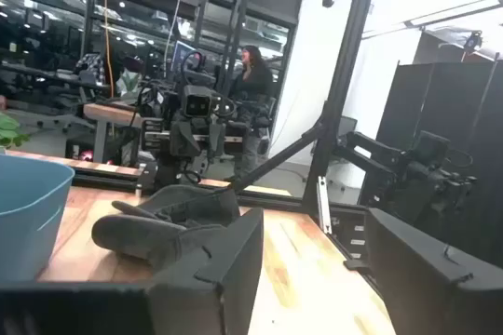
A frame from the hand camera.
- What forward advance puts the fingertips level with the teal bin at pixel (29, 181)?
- Roughly 25.9 centimetres ahead of the tips.
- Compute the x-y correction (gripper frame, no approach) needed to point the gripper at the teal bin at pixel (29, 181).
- Go 34.6 centimetres to the left and 9.0 centimetres down.
